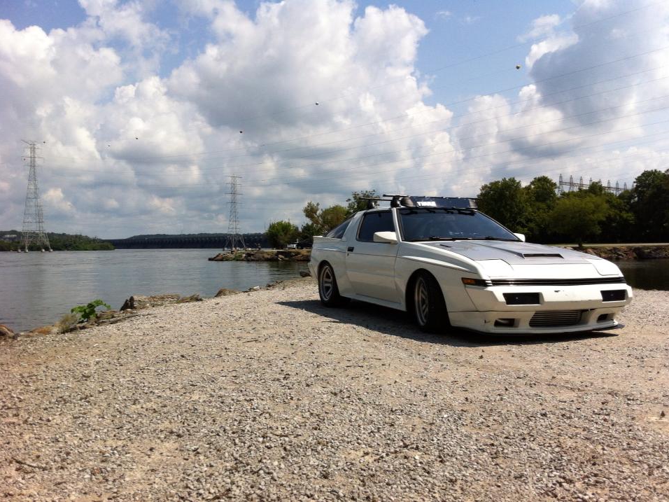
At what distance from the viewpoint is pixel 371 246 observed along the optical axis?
775 cm

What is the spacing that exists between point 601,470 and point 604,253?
59.5 metres

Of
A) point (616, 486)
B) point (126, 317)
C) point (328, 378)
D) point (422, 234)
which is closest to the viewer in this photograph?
point (616, 486)

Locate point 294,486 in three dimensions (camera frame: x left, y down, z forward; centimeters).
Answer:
(19, 113, 258)

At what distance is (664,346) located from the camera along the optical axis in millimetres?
5648

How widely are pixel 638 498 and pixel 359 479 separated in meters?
1.25

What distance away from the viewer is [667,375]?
14.6ft

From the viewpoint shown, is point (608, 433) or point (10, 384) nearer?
point (608, 433)

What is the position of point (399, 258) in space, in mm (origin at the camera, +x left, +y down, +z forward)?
(-840, 91, 6969)

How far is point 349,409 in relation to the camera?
11.8 feet

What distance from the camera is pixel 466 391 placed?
402 cm

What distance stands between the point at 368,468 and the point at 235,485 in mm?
666

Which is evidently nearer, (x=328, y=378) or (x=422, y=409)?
(x=422, y=409)

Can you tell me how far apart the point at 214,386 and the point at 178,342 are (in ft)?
6.65

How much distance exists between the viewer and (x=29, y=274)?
141ft

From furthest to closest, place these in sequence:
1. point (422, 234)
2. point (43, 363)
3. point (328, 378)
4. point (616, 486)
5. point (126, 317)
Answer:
point (126, 317) → point (422, 234) → point (43, 363) → point (328, 378) → point (616, 486)

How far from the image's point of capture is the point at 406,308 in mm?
6867

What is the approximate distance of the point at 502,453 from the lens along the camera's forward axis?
2.87m

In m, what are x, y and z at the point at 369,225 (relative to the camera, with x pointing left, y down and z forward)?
(-0.54, -0.38, 8.14)

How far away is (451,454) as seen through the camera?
113 inches

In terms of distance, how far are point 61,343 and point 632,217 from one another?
270 feet

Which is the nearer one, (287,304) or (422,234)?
(422,234)

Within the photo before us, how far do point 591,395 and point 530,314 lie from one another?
1.96m
